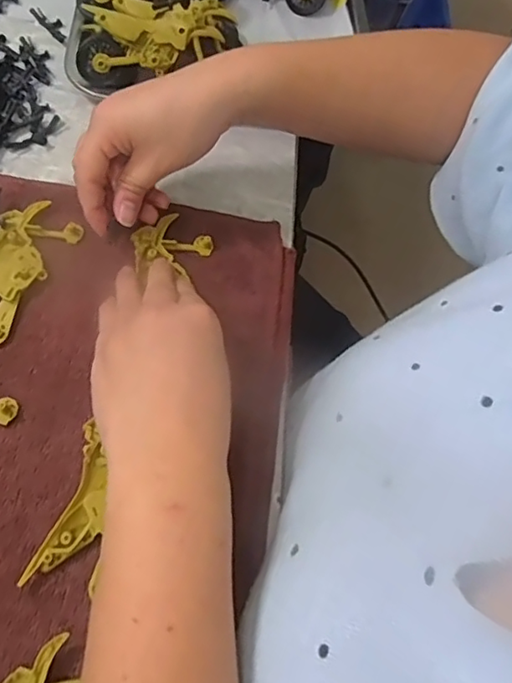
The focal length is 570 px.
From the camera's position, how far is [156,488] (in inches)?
10.01

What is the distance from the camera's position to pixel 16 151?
0.400 metres

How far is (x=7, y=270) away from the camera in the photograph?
35.3 centimetres

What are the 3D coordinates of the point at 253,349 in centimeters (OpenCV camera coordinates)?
(-0.4, 0.2, 38.1)

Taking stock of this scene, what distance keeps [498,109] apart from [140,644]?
331mm

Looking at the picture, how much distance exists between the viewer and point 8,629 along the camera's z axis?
303mm

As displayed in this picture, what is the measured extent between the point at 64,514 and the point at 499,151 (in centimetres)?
32.7

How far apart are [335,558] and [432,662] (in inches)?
2.15

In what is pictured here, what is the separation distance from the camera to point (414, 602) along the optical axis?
0.224 meters

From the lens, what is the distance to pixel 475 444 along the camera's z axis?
242 mm

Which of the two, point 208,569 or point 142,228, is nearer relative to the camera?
point 208,569

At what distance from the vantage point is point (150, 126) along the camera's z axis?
12.32 inches

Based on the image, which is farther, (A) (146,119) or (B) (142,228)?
(B) (142,228)

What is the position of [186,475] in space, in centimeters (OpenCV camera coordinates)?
(-3.2, 5.5, 26.0)

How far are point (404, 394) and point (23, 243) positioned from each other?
0.830ft

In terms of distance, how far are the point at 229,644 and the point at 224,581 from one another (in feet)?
0.069

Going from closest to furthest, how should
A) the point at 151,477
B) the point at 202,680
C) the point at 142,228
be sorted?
the point at 202,680 → the point at 151,477 → the point at 142,228

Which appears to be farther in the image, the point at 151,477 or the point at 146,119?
the point at 146,119

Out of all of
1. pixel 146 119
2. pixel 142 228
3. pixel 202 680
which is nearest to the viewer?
pixel 202 680

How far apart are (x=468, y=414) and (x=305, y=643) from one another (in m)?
0.108

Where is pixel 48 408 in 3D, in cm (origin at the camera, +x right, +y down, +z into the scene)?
(-12.5, 3.9, 34.1)

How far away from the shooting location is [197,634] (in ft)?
0.775

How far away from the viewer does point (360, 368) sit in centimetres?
30.7
